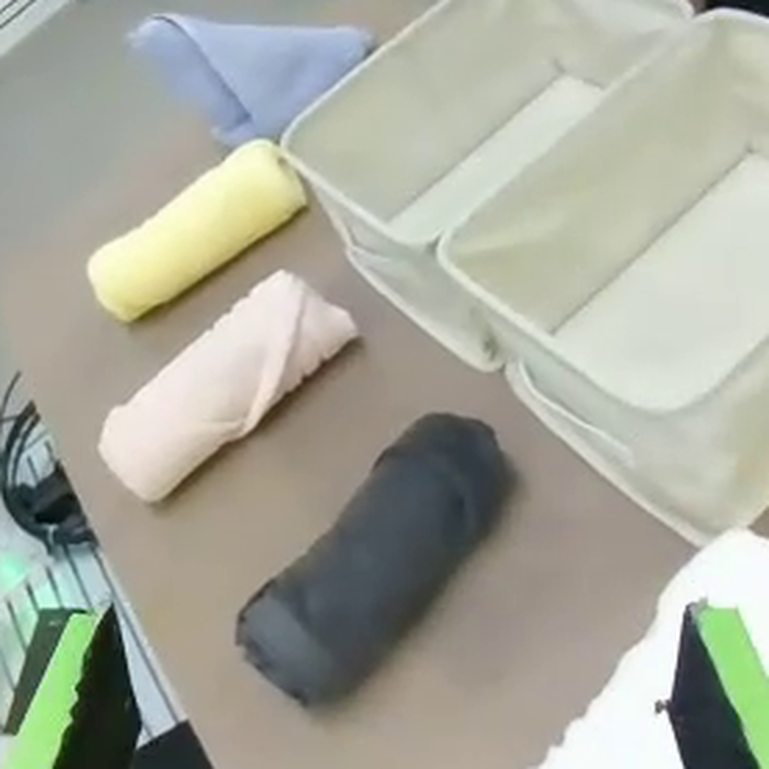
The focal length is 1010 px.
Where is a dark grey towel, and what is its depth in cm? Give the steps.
Position in the image: (328, 620)
Opposite edges: (269, 680), (493, 437)
Size in the image = sqrt((493 - 269)^2 + (680 - 437)^2) = 330 px
True size ≈ 20.9 cm
Distance from the camera = focal length * true size / size in the image = 1010 * 20.9 / 330 = 64.0 cm
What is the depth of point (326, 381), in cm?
80.5
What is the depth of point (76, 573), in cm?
100.8
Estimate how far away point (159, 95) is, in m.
3.135
